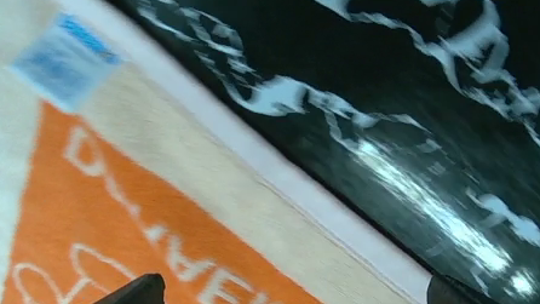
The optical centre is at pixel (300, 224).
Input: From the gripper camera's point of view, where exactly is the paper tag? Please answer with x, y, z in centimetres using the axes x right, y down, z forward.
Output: [-11.0, -7.7, 22.2]
